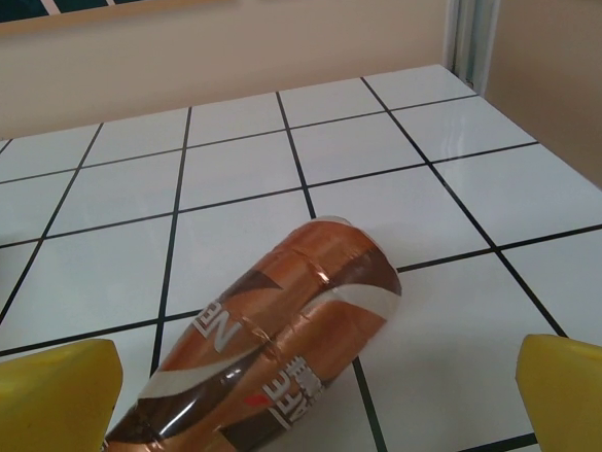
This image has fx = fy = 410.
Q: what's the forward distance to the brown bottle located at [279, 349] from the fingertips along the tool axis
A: roughly 41 mm
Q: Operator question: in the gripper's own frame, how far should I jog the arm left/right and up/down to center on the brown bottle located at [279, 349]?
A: left 13 mm; down 39 mm
